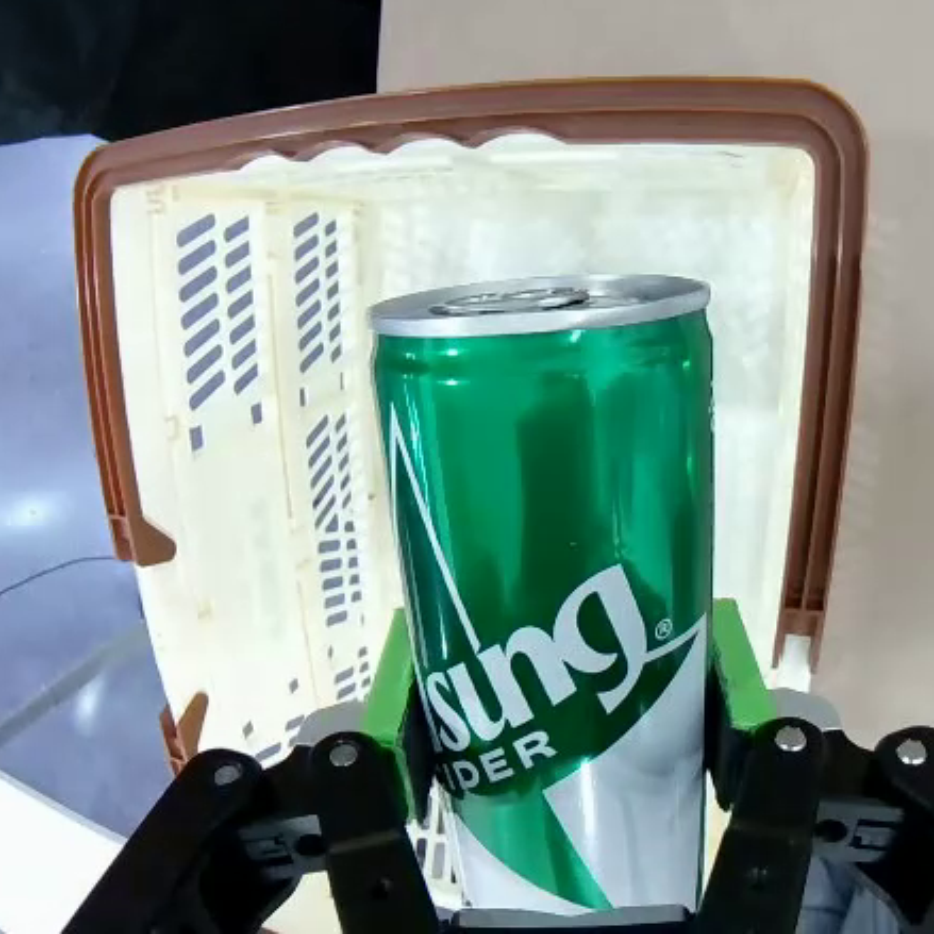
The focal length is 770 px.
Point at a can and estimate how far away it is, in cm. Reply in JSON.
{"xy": [545, 403], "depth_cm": 9.5}
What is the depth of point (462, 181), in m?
0.389
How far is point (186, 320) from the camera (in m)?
0.283
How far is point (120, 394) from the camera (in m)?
0.246
